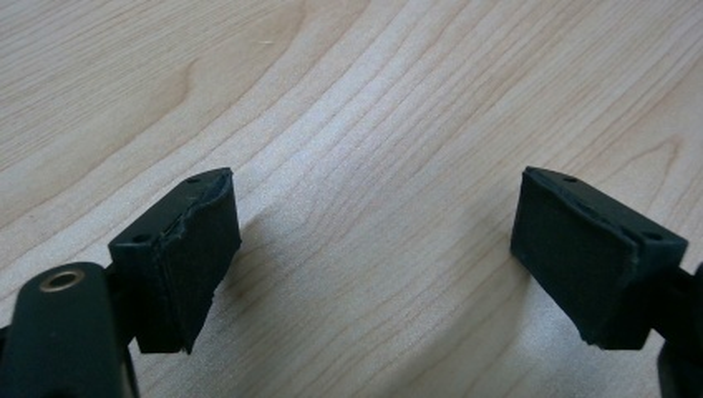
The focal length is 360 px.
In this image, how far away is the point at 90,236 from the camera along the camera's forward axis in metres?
0.100

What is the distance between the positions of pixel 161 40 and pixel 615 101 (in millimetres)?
164

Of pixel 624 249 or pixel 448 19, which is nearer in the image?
pixel 624 249

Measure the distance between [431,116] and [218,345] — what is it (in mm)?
93

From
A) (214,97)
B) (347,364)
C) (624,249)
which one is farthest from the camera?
(214,97)

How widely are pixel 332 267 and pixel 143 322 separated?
1.83 inches

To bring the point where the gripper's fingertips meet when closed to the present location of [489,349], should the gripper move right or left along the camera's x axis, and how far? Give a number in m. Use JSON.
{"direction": "right", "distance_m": 0.024}

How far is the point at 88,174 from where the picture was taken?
0.108m

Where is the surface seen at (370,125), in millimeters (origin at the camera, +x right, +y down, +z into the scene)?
(7, -24, 117)

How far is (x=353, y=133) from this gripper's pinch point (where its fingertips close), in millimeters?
29

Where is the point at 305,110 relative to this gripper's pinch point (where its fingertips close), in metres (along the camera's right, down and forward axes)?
(-0.025, -0.036, 0.007)

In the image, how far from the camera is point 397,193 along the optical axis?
107 mm

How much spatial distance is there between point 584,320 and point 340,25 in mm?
122

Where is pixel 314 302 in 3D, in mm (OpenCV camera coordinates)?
(-9, 27, 94)

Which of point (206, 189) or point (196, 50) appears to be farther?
point (196, 50)

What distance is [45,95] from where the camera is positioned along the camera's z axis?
0.121 m

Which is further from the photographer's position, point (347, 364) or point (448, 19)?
point (448, 19)

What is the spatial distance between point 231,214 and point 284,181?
0.024 meters

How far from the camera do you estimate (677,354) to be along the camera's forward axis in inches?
2.38

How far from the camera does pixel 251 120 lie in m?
0.118

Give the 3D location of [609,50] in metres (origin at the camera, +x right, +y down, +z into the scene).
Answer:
(0.097, -0.055, 0.133)

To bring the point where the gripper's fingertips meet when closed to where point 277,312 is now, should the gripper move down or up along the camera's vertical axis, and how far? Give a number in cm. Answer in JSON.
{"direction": "down", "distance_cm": 2.3}

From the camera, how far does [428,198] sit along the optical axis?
0.350ft

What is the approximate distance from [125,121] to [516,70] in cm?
13.5

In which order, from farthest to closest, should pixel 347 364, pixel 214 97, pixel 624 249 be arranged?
pixel 214 97 → pixel 347 364 → pixel 624 249

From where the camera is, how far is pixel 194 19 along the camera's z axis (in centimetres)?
13.7

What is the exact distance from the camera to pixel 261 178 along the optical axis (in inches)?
4.28
